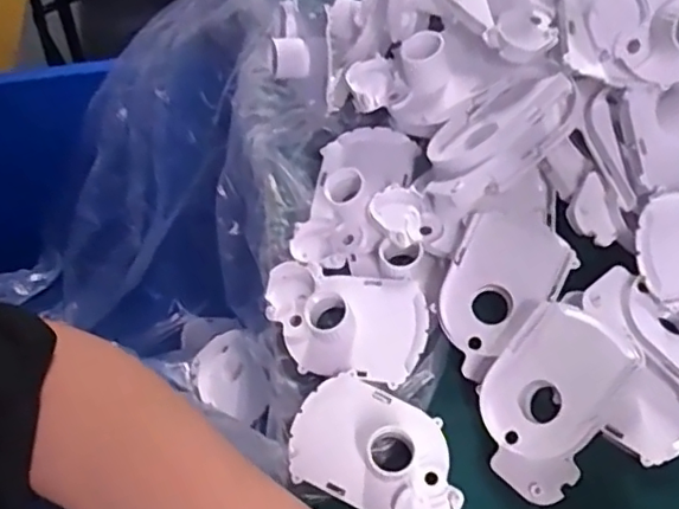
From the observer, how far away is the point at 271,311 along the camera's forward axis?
424 millimetres

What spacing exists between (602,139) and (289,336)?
228 millimetres

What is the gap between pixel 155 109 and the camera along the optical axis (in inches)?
26.17

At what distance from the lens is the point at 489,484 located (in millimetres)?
367

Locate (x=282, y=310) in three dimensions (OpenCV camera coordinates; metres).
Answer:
(-0.035, 0.036, 0.425)

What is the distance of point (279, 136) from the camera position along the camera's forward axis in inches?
20.00

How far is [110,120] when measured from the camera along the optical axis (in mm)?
790

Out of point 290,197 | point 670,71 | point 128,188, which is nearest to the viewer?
point 670,71

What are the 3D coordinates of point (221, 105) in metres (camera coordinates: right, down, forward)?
(-0.098, -0.121, 0.581)

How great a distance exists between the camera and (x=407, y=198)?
0.437 metres

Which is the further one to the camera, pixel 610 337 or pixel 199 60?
pixel 199 60

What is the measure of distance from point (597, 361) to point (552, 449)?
53 mm

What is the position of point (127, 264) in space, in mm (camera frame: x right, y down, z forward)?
(-244, 14, 791)

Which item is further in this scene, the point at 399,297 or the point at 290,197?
the point at 290,197

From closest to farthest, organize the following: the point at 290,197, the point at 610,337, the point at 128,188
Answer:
1. the point at 610,337
2. the point at 290,197
3. the point at 128,188

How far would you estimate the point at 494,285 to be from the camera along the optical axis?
408 mm

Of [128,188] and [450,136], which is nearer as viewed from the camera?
[450,136]

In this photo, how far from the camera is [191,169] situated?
632mm

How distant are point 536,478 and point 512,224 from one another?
0.481 feet

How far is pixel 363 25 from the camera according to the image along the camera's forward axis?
46.4cm

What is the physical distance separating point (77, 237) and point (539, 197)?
566 mm

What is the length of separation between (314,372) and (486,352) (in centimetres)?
10.3

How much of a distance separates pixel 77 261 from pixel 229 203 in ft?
1.047
